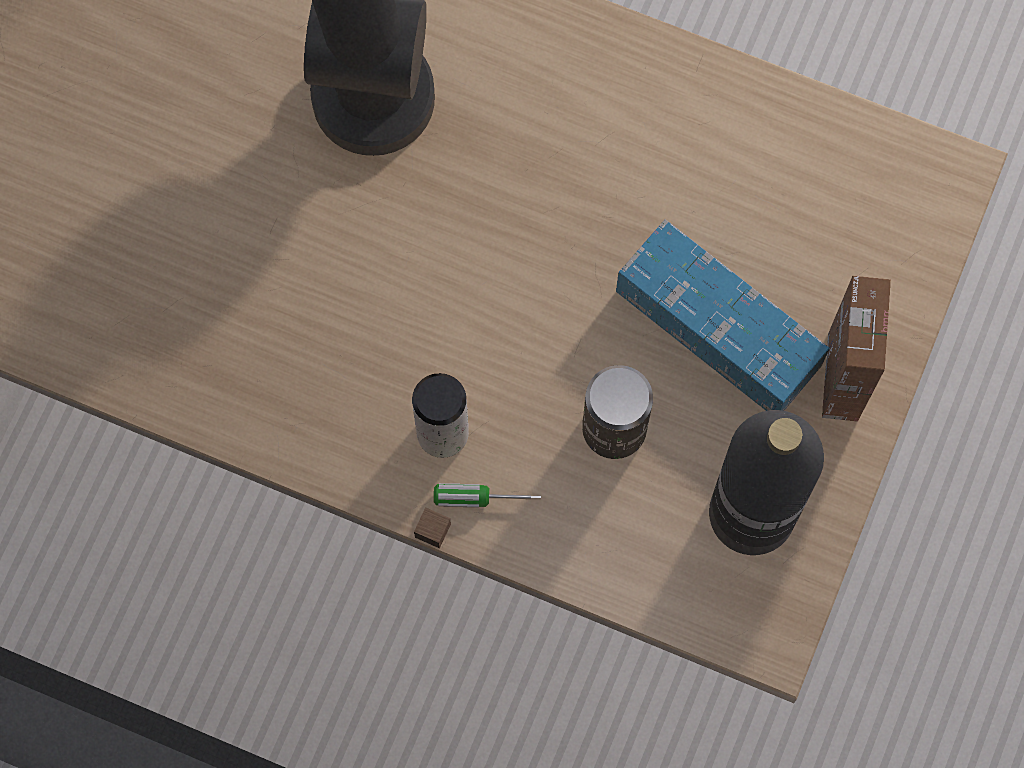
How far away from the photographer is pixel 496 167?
2.589 m

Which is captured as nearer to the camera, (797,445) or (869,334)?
(797,445)

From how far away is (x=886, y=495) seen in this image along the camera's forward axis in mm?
3436

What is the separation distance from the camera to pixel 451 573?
3.405 metres

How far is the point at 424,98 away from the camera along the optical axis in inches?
101.29

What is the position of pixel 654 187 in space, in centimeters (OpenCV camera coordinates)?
(15.0, -20.7, 258.3)

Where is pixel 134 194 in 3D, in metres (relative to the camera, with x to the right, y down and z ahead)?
(-0.396, -0.199, 2.580)

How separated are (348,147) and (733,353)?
1.523ft

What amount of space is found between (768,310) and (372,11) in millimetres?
519

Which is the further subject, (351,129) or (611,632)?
(611,632)

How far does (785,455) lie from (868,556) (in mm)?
1250

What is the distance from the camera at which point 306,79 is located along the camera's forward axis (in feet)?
8.051

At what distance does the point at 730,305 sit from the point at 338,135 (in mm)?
448

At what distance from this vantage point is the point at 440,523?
2455 millimetres

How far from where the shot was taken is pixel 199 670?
3367 mm

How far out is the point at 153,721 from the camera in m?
1.844

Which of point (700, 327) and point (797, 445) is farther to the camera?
point (700, 327)
